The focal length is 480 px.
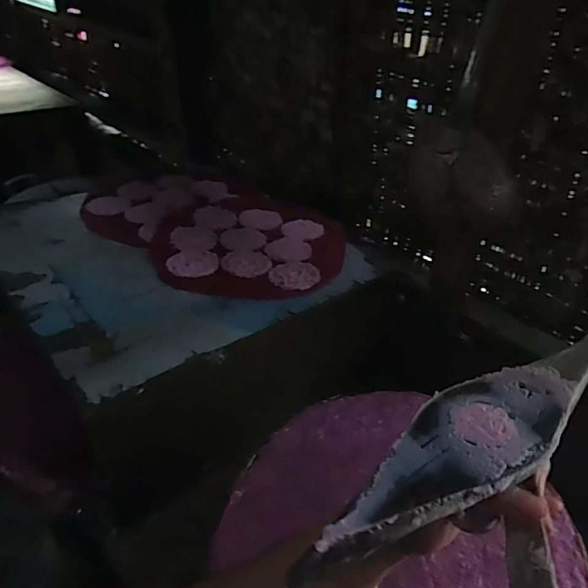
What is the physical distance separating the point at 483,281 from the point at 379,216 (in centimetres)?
28.4

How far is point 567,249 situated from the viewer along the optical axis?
30.51 inches

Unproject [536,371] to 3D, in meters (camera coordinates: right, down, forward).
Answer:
(0.158, 0.051, 0.299)

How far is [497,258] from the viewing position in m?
0.878

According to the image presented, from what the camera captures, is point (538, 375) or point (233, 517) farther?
point (233, 517)

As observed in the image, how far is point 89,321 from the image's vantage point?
654 mm

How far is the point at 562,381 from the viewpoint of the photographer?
286mm

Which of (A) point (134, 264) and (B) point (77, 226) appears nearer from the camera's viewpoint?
(A) point (134, 264)

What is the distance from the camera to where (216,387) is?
0.640 meters

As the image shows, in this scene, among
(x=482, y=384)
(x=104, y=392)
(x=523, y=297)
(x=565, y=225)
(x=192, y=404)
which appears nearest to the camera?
(x=482, y=384)

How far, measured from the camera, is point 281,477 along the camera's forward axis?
50.4 centimetres

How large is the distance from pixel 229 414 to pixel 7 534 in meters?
1.079

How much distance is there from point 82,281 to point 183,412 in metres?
0.265

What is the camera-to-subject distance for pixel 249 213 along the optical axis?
36.96 inches

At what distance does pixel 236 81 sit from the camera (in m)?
1.277

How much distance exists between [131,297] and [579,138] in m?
0.707

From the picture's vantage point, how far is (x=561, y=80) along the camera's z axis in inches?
27.36

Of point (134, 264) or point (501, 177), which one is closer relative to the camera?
point (501, 177)

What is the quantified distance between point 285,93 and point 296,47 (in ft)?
0.374

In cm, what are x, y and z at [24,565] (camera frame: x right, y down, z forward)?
(-66.2, 67.4, 121.9)

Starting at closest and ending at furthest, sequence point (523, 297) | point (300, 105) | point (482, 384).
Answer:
point (482, 384) → point (523, 297) → point (300, 105)

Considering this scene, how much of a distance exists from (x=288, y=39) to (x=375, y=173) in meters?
0.345

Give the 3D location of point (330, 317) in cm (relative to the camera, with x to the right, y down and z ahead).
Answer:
(5.7, 3.6, 72.9)
